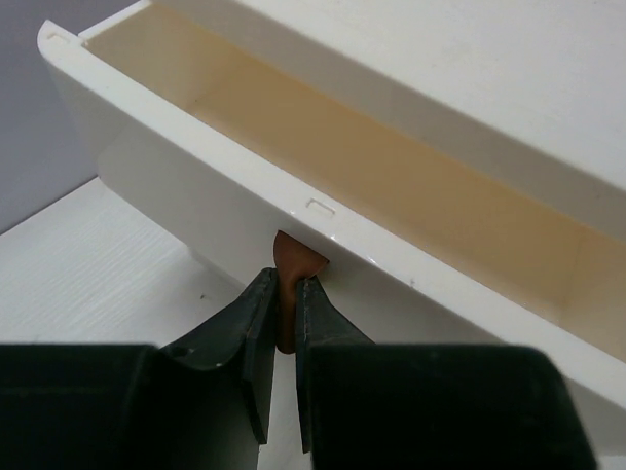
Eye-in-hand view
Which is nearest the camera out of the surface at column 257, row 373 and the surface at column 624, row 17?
The surface at column 257, row 373 is nearer the lens.

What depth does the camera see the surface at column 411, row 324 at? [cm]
Its depth is about 13.3 centimeters.

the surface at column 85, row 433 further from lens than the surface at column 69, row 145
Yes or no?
No.

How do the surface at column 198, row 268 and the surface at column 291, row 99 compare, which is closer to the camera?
That would be the surface at column 291, row 99.

